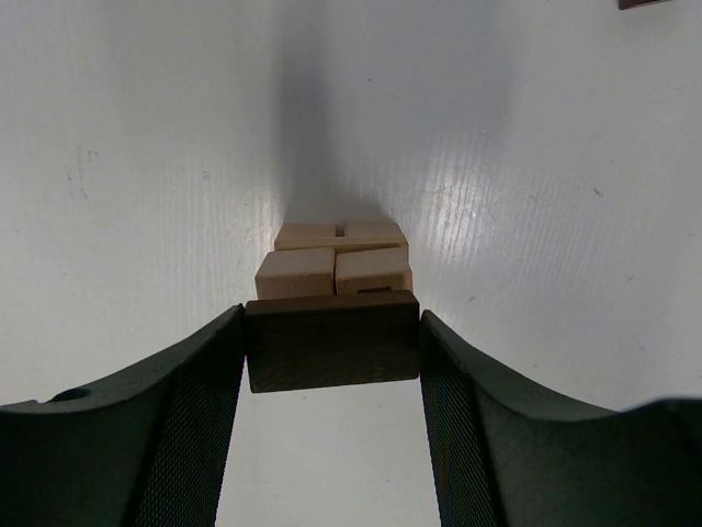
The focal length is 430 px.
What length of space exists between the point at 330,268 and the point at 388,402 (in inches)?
5.62

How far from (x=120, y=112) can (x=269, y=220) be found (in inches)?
3.55

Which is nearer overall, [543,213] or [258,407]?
[543,213]

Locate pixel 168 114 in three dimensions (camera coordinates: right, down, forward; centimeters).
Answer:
(-9.0, -7.6, 21.3)

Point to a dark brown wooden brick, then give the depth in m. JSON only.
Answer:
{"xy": [331, 340], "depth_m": 0.148}

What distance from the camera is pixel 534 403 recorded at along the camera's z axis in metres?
0.072

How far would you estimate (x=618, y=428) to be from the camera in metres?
0.042

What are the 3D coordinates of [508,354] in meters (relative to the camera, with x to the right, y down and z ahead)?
(0.099, 0.055, 0.266)

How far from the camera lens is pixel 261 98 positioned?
0.211 metres

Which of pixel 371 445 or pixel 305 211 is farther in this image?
pixel 371 445

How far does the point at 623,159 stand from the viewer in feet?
0.737

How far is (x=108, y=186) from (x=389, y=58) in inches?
6.26

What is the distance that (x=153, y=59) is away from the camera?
20.4cm

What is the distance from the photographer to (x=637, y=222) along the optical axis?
0.237 metres

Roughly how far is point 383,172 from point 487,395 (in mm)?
165

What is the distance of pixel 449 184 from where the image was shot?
22.8cm

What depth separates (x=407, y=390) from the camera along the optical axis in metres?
0.274

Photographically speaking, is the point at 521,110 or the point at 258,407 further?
the point at 258,407
